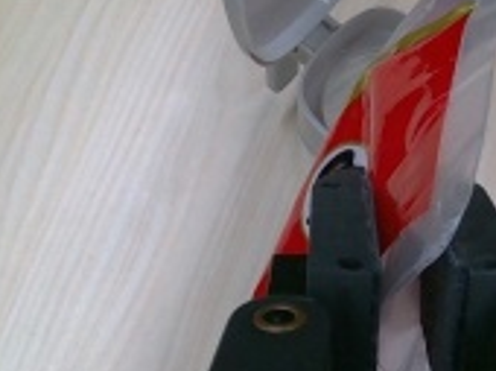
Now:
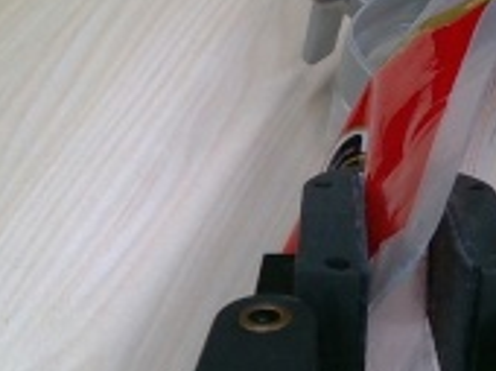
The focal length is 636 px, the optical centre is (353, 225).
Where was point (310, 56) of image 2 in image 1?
[275, 86]
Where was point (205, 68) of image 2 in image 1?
[177, 104]
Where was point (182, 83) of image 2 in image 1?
[156, 124]
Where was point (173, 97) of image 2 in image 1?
[150, 140]
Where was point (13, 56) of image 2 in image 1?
out of view
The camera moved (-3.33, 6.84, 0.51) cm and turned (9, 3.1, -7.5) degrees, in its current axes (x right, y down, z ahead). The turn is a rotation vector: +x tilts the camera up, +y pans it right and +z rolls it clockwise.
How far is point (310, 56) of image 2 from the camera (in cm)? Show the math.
Match in image 1: (275, 86)
Lens distortion: small
With the camera's turn undone = (275, 86) rotated by (-9, -3.1, 7.5) degrees = (254, 176)
Disparity in y = 176 - 56 = 120 px
Pixels from centre = 176 - 225 = -49 px
Depth = (focal length * move down - pixels from centre * move ahead) / disparity = (636 * 6.84 - (-49) * 0.51) / 120 = (4350.24 - (-24.99)) / 120 = 4375.23 / 120 = 36.5 cm
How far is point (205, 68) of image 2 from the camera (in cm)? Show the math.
Match in image 1: (177, 104)
Lens distortion: small
With the camera's turn undone = (177, 104) rotated by (-9, -3.1, 7.5) degrees = (154, 180)
Disparity in y = 180 - 68 = 112 px
Pixels from centre = 180 - 225 = -45 px
Depth = (focal length * move down - pixels from centre * move ahead) / disparity = (636 * 6.84 - (-45) * 0.51) / 112 = (4350.24 - (-22.95)) / 112 = 4373.19 / 112 = 39.0 cm
